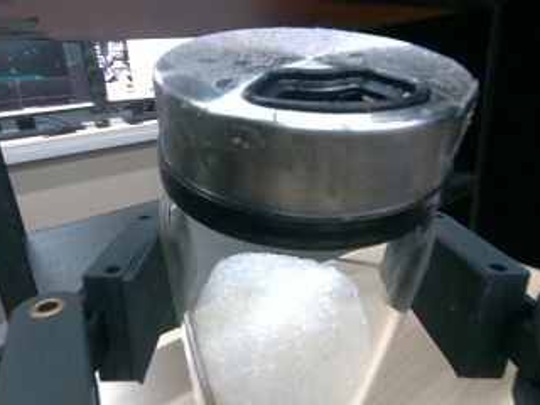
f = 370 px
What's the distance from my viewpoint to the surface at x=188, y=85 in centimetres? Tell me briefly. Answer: The surface at x=188, y=85 is at a depth of 6.1 centimeters.
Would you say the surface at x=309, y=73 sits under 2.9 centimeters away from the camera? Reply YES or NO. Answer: NO
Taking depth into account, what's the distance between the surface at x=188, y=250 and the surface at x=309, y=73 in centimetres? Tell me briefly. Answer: Taking depth into account, the surface at x=188, y=250 and the surface at x=309, y=73 are 4.2 centimeters apart.
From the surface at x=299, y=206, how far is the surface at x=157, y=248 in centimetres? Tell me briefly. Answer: The surface at x=299, y=206 and the surface at x=157, y=248 sit about 4.4 centimeters from each other.
